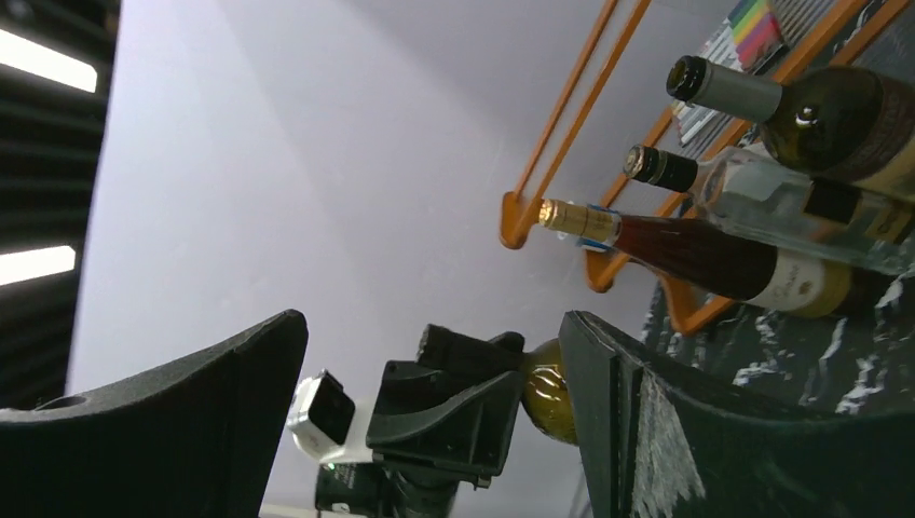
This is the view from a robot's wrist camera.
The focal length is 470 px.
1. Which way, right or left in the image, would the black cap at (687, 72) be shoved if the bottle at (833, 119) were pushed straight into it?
left
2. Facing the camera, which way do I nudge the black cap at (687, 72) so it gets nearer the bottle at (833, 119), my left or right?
left
